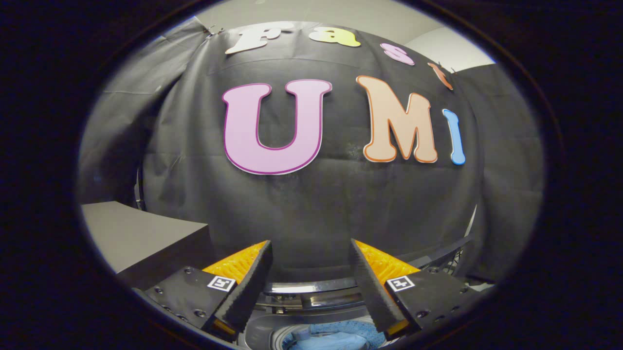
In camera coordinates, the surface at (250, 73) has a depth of 33.0cm.
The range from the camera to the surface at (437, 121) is 43.2cm.
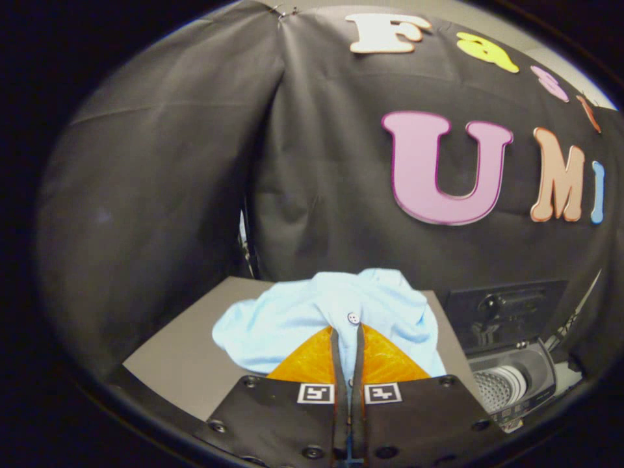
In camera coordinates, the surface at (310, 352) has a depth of 9.7cm.
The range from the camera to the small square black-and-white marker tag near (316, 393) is 5.7cm.
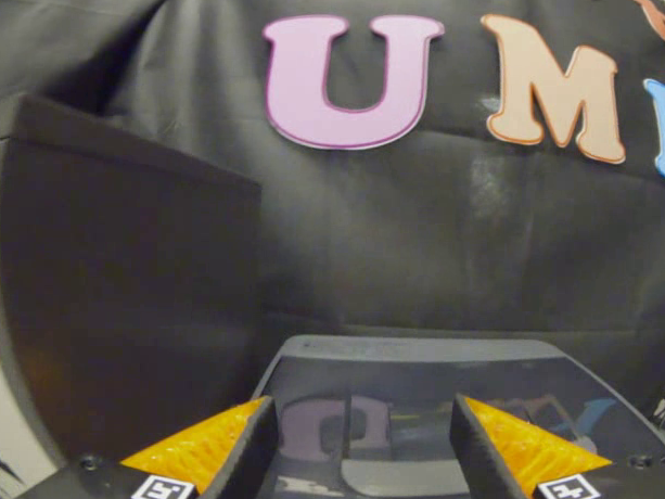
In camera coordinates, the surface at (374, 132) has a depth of 49.8cm.
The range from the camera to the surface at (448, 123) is 49.4cm.
